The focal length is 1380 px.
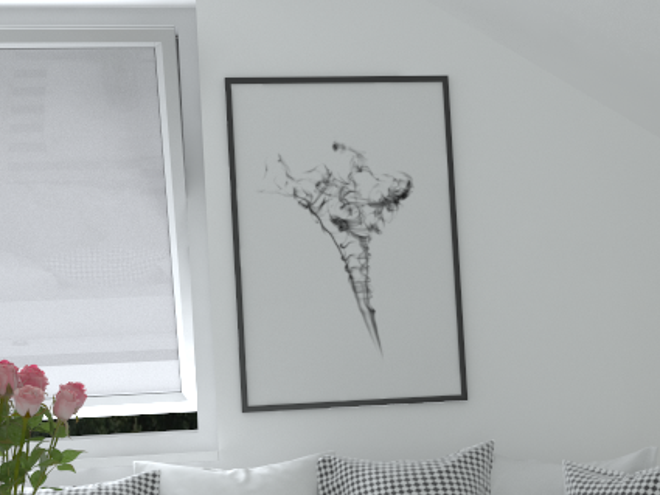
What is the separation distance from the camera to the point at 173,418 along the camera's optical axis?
8702 mm

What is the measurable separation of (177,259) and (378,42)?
38.5 inches

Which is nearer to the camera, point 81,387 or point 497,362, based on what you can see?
point 81,387

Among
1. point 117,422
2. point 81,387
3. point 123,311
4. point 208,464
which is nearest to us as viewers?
point 81,387

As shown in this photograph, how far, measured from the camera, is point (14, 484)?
2726mm

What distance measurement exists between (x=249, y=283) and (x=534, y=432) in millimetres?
1038

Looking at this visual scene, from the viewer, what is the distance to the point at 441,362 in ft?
14.6

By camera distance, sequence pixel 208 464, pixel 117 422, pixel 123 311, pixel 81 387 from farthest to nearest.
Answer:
pixel 117 422 → pixel 123 311 → pixel 208 464 → pixel 81 387

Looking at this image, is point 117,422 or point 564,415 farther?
point 117,422

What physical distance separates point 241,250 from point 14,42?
91 centimetres

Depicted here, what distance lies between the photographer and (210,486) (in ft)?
12.9

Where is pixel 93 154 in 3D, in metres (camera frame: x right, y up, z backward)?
(-0.74, 0.29, -4.59)

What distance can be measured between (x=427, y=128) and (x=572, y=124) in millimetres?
488

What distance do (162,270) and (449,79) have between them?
1.15 metres

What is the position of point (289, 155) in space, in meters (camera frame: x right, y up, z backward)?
(-0.12, 0.29, -4.52)

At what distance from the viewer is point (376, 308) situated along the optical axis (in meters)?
4.46

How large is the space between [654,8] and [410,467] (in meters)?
1.46

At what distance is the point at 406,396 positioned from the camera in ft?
14.5

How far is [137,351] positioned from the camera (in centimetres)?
484

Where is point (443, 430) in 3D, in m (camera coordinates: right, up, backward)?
(0.36, -0.59, -4.42)

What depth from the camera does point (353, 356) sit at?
443 centimetres

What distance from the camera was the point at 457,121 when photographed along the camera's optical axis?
15.0 ft

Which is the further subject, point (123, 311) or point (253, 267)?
point (123, 311)
